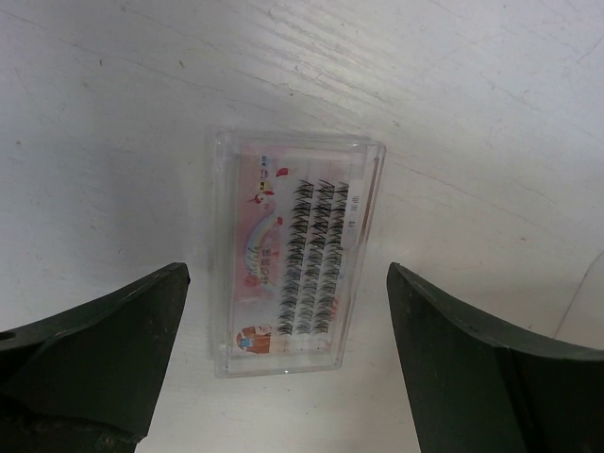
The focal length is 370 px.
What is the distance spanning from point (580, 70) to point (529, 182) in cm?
5.0

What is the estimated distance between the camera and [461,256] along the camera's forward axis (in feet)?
0.614

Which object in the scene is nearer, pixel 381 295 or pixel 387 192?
pixel 387 192

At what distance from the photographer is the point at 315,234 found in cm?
16.4

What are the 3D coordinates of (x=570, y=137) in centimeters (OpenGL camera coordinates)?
(12.3, 4.3, -16.8)

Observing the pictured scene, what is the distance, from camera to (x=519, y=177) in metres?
0.172

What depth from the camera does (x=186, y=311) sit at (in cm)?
16.9

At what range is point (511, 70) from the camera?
14.8cm

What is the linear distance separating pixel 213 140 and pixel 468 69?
0.337 feet

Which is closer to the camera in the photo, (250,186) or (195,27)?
(195,27)

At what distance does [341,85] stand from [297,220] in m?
0.057

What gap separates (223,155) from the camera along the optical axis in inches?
5.52

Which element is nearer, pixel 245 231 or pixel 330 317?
pixel 245 231

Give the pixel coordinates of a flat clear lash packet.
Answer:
(293, 250)

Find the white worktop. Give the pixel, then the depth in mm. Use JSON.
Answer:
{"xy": [491, 113], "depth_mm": 154}

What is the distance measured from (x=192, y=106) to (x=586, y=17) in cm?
15.6

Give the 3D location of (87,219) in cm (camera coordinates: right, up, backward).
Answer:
(-8.3, 0.5, -14.1)

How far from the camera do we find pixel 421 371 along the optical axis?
109mm

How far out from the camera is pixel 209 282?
16.5cm
